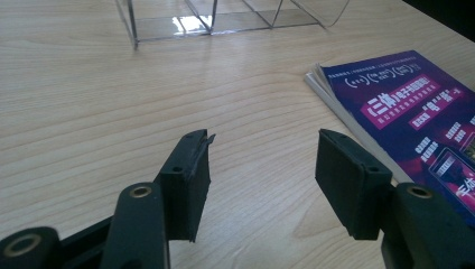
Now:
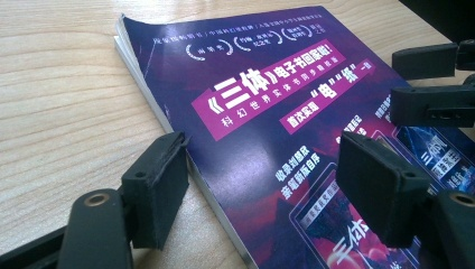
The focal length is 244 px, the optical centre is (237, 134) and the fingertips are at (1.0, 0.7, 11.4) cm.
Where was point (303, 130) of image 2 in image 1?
[423, 129]
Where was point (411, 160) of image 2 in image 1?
out of view
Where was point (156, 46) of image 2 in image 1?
[331, 79]
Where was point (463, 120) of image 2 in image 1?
out of view
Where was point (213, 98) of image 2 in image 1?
[369, 108]
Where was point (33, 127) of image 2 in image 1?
[283, 121]
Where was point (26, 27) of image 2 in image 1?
[256, 71]
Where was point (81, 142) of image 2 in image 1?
[306, 129]
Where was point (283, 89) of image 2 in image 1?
[405, 105]
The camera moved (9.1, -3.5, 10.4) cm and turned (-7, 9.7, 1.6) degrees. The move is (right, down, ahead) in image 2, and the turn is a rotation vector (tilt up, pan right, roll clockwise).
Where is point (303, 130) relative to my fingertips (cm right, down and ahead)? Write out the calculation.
Match in image 1: (423, 129)
Lens distortion: small
Corrected for the turn = (423, 129) rotated by (7, -9.7, -1.6) degrees = (366, 97)
Disparity in x = 366 - 303 = 63 px
Pixels from centre = 366 - 237 = 129 px
Depth = (focal length * move right - pixels from centre * move ahead) / disparity = (244 * 9.1 - 129 * 10.4) / 63 = (2220.4 - 1341.6) / 63 = 878.8 / 63 = 13.9 cm
Right of the camera = (x - centre x) * depth / focal length = (303 - 237) * 13.9 / 244 = 3.8 cm
Down from the camera = (y - centre y) * depth / focal length = (130 - 134) * 13.9 / 244 = -0.2 cm
Offset = (right, down, depth) - fingertips = (3.8, -0.2, 13.9) - (1.0, 0.7, 11.4) = (2.8, -0.9, 2.5) cm
Would closing now pinch that exact spot? no
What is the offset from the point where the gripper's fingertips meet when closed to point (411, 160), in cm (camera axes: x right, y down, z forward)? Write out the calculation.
Match in image 1: out of view, so can't triangulate
Estimated depth ~ 14.4 cm
Right of the camera = (x - centre x) * depth / focal length = (411 - 237) * 14.4 / 244 = 10.3 cm
Down from the camera = (y - centre y) * depth / focal length = (160 - 134) * 14.4 / 244 = 1.5 cm
Offset = (right, down, depth) - fingertips = (10.3, 1.5, 14.4) - (1.0, 0.7, 11.4) = (9.3, 0.8, 3.0) cm
Would closing now pinch that exact spot? no
